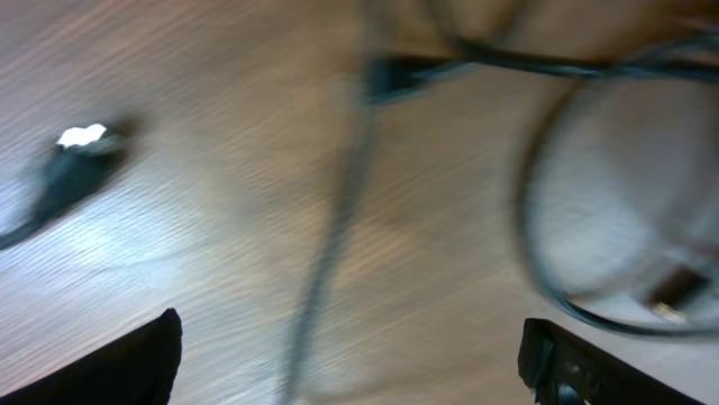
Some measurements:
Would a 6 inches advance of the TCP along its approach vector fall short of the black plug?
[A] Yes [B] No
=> [B] No
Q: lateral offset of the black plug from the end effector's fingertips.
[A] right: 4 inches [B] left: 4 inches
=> [B] left: 4 inches
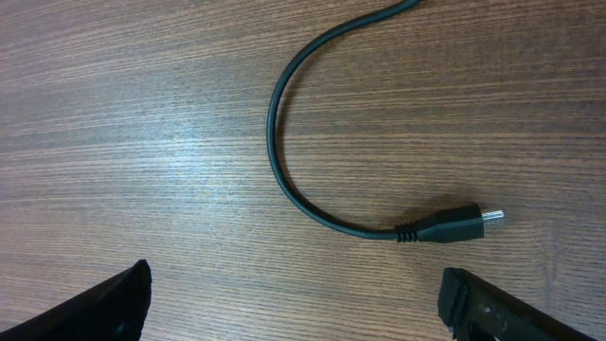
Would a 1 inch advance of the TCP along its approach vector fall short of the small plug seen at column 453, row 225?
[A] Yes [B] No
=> [A] Yes
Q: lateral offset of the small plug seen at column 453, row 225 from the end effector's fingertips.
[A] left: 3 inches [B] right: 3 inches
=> [B] right: 3 inches
